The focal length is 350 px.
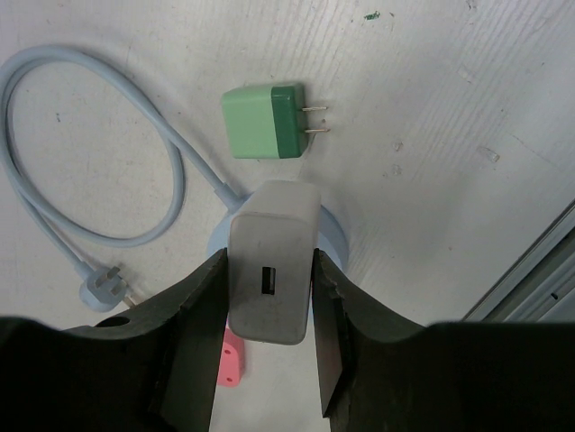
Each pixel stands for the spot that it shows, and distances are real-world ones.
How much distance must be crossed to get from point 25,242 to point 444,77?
0.388 m

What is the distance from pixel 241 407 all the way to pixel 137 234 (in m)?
0.228

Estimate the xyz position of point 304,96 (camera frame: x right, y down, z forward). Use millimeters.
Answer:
(10, -72, 214)

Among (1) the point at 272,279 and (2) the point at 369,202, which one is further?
(2) the point at 369,202

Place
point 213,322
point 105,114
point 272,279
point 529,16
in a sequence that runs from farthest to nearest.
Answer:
point 105,114 > point 529,16 > point 272,279 > point 213,322

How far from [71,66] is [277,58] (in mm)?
148

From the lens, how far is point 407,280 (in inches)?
10.21

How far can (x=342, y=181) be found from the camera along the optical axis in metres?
0.236

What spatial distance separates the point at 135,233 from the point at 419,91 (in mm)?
245

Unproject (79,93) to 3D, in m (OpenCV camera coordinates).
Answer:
(-0.149, -0.088, 0.252)

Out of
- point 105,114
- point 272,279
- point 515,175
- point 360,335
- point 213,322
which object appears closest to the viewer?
point 360,335

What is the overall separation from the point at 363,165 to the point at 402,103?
0.143 ft

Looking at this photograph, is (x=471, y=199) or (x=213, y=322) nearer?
(x=213, y=322)

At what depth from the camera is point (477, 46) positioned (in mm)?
183

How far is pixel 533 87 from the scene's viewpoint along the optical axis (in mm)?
185

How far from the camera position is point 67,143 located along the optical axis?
275 millimetres

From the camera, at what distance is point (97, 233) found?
31.3 cm

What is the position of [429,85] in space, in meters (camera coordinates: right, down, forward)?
(0.079, -0.073, 0.197)

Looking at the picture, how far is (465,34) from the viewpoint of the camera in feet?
0.597

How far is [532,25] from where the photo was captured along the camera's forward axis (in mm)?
174

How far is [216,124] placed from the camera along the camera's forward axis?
0.238m

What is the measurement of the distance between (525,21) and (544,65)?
0.081 ft
